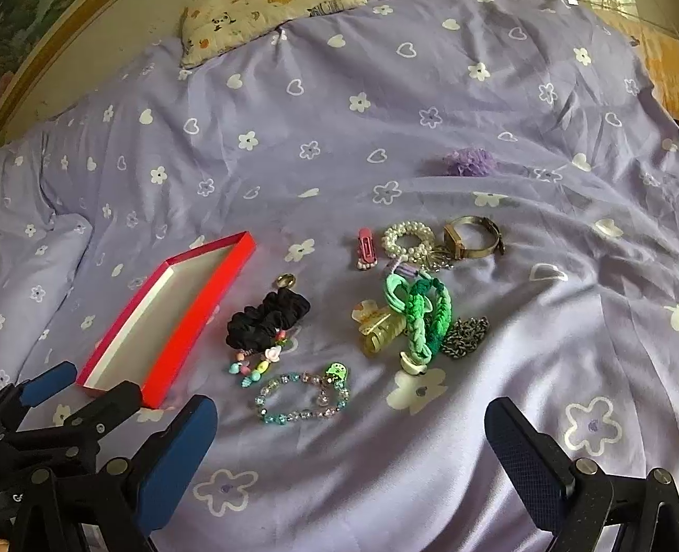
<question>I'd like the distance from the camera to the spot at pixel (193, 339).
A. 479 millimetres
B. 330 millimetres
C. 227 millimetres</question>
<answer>B. 330 millimetres</answer>
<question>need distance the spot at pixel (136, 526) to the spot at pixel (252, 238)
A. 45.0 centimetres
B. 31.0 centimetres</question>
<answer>A. 45.0 centimetres</answer>
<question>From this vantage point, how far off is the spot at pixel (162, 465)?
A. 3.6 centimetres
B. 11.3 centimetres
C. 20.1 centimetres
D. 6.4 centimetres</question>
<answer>D. 6.4 centimetres</answer>
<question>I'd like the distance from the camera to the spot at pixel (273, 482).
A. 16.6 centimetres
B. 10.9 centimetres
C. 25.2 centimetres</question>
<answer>A. 16.6 centimetres</answer>
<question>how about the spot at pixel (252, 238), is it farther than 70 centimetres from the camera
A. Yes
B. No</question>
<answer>B. No</answer>
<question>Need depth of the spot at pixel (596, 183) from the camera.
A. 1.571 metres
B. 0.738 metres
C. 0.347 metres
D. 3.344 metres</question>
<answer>C. 0.347 metres</answer>
